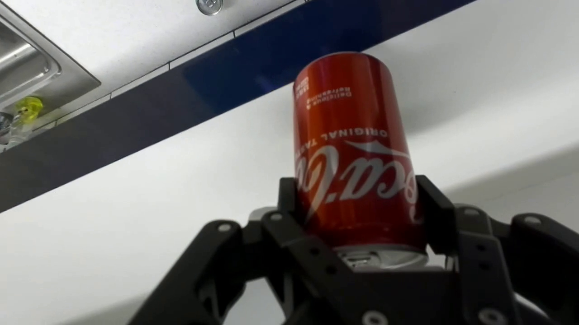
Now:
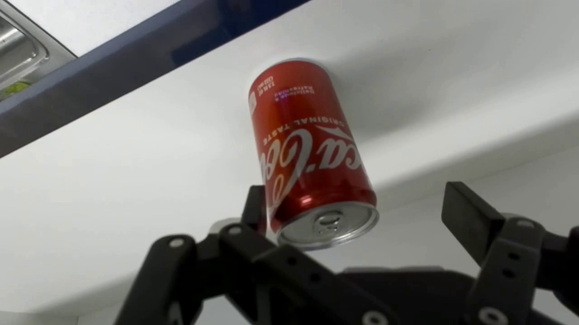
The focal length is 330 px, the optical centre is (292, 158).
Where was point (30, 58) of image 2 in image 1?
[42, 72]
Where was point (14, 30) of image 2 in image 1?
[27, 46]
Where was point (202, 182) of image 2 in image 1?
[234, 208]
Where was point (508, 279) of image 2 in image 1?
on the gripper
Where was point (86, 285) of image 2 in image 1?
[107, 303]
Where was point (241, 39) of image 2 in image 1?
[291, 86]
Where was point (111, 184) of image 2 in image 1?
[151, 211]
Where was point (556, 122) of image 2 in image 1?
[564, 152]
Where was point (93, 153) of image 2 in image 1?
[140, 184]
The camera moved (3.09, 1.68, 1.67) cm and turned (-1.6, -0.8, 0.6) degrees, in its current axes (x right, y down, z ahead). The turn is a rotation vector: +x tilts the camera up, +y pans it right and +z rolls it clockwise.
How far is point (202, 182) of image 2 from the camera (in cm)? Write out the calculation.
In image 1: (234, 208)
Lens distortion: small
With the camera's turn undone = (234, 208) rotated by (1.6, 0.8, -0.6) degrees = (239, 199)
Disparity in x = 239 - 202 = 37 px
Pixels from centre = 239 - 292 = -53 px
Depth = (focal length × move right - pixels from centre × move ahead) / disparity = (330 × 3.09 - (-53) × 1.67) / 37 = (1019.7 - (-88.51)) / 37 = 1108.21 / 37 = 30.0 cm
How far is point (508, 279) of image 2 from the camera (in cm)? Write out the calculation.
In image 1: it moves with the camera, so can't triangulate
Depth by eye ≈ 8.0 cm
